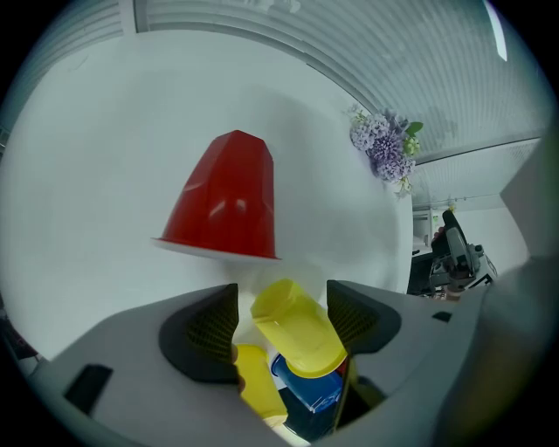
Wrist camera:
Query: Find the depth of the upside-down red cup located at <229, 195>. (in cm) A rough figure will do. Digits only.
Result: 5
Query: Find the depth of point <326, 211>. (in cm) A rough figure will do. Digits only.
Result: 16
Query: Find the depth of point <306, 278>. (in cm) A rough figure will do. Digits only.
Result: 14
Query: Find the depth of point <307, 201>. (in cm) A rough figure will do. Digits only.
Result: 15
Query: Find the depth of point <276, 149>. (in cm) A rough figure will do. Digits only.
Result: 13
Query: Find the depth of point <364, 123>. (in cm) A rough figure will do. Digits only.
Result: 17
